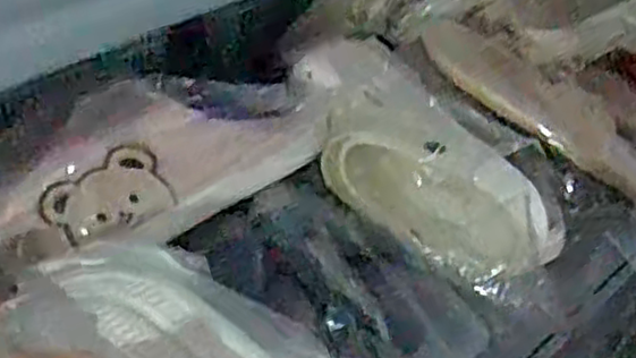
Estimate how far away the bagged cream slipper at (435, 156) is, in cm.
58.6
